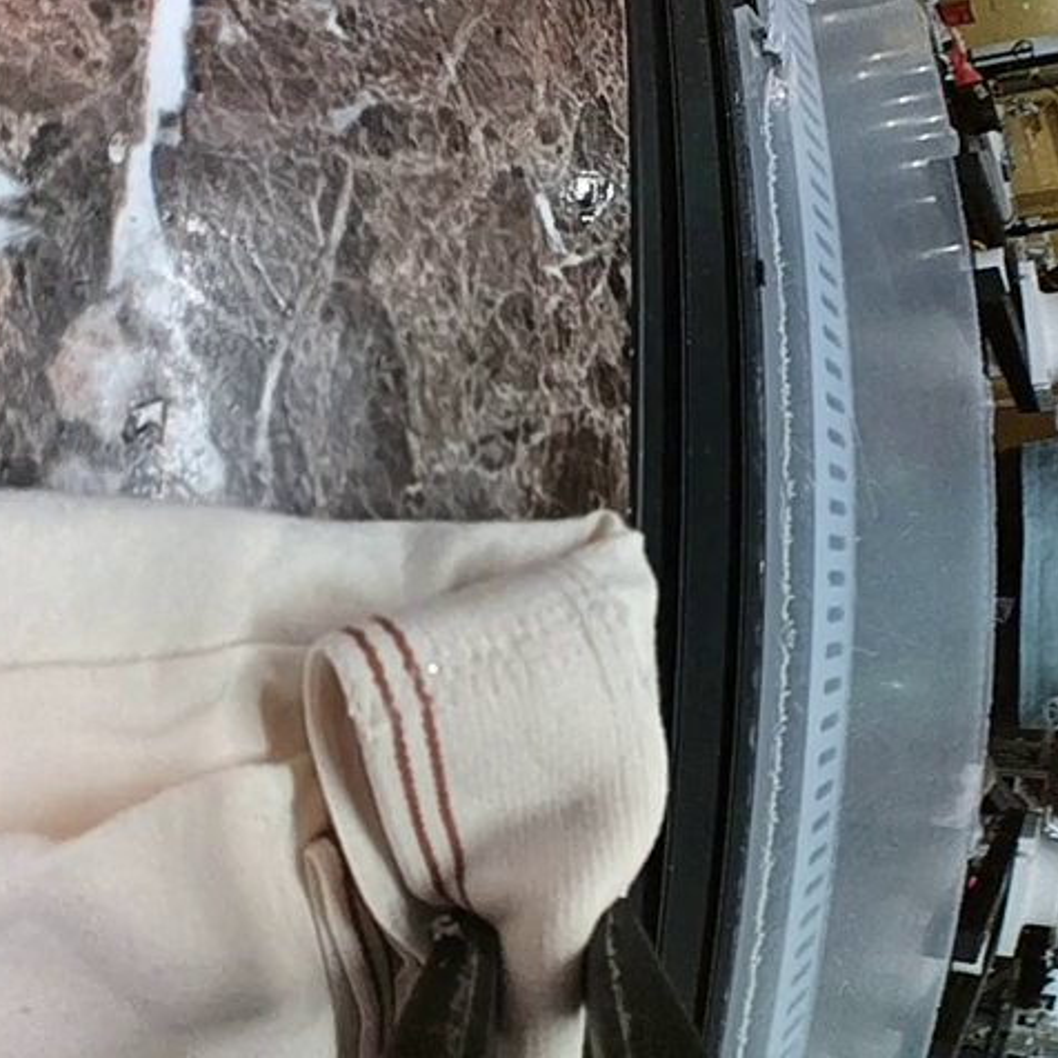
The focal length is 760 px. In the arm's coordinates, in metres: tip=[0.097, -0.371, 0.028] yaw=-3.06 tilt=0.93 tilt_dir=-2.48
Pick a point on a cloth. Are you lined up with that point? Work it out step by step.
Cloth: at (174, 763)
Spot straight below the gripper: (444, 892)
Gap right in the picture ≈ -0.045 m
Gap up in the picture ≈ 0.031 m
Picture right, in the arm's axes = (cos(yaw), sin(yaw)) = (cos(-3.06), sin(-3.06)) = (-0.997, -0.082)
Picture up, in the arm's axes = (-sin(yaw), cos(yaw)) = (0.082, -0.997)
Move = gap right × picture right + gap up × picture up = -0.045 × (-0.997, -0.082) + 0.031 × (0.082, -0.997) = (0.047, -0.027) m
Goal = tip + move = (0.097, -0.371) + (0.047, -0.027) = (0.144, -0.398) m
Distance to move = √(0.047² + (-0.027)²) = 0.054 m
Lined up (within 0.02 m)? 0.054 ≥ 0.02, so no
